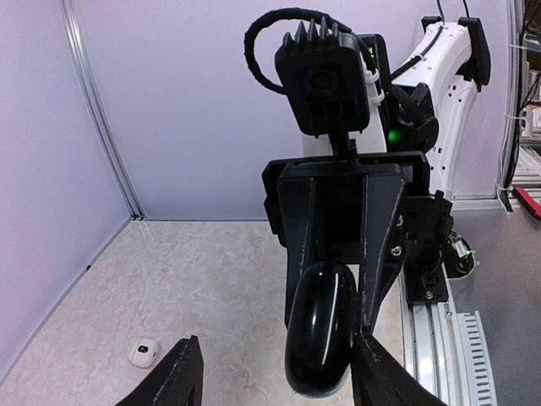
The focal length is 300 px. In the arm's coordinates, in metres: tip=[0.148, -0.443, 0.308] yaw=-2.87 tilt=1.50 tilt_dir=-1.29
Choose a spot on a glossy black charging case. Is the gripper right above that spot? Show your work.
Glossy black charging case: at (319, 342)
Where the gripper would land: (275, 353)
Gap right in the picture ≈ 0.015 m
Gap up in the picture ≈ -0.002 m
Picture right, in the arm's axes = (cos(yaw), sin(yaw)) = (cos(-2.87), sin(-2.87)) = (-0.963, -0.268)
Picture up, in the arm's axes = (-sin(yaw), cos(yaw)) = (0.268, -0.963)
Move = gap right · picture right + gap up · picture up = 0.015 · (-0.963, -0.268) + (-0.002) · (0.268, -0.963) = (-0.015, -0.002) m
Goal = tip + move = (0.148, -0.443) + (-0.015, -0.002) = (0.133, -0.445) m
Length of the move = √((-0.015)² + (-0.002)²) = 0.015 m
Lined up (within 0.02 m)? 0.015 < 0.02, so yes
